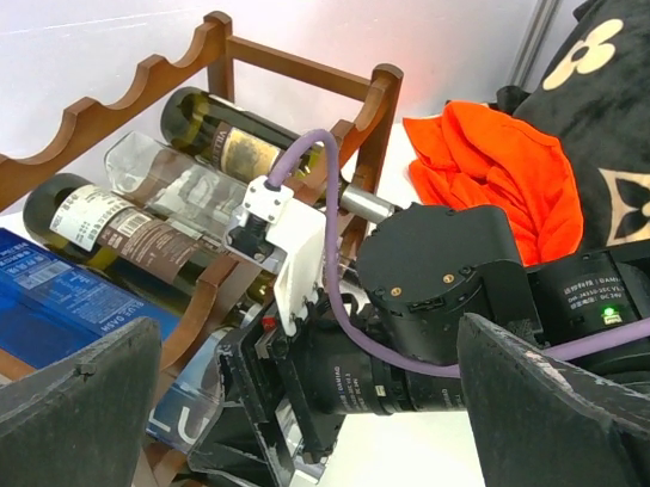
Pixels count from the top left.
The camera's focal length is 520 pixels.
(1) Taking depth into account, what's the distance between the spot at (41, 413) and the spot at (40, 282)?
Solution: My estimate is 32.2 centimeters.
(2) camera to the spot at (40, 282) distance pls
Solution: Around 36.1 centimeters.
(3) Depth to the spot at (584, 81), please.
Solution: The depth is 71.1 centimeters.
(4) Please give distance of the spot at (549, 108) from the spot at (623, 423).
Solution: Around 76.1 centimeters.
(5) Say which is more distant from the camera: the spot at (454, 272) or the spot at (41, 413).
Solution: The spot at (454, 272) is the farther one.
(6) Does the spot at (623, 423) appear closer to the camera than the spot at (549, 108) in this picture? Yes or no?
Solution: Yes.
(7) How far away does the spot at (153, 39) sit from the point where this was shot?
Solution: Roughly 65.8 centimeters from the viewpoint.
